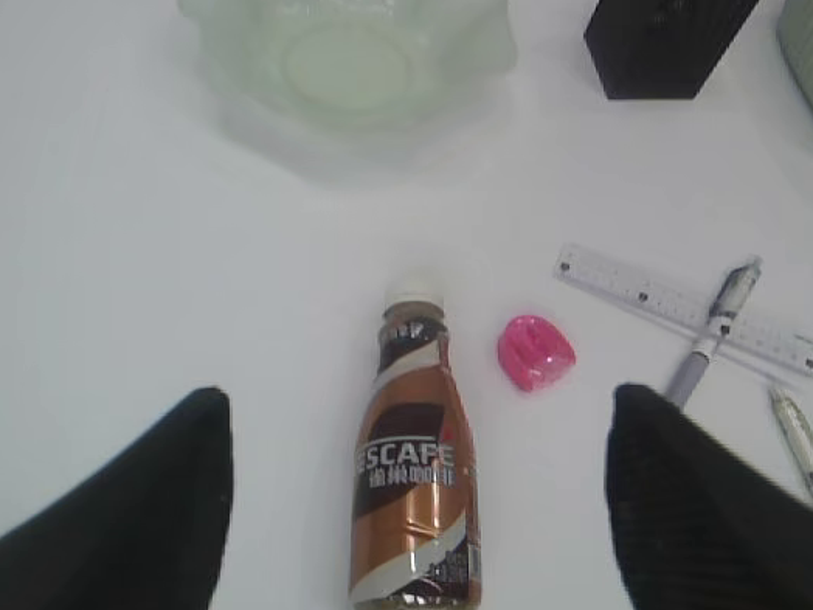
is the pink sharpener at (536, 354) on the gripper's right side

Yes

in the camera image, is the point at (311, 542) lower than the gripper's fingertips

Yes

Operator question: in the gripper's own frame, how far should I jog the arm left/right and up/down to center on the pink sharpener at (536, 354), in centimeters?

right 6.7; down 13.8

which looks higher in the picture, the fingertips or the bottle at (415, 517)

The fingertips

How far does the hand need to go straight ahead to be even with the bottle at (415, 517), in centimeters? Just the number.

15.9

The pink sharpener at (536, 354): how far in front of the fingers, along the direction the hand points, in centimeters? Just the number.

27.1

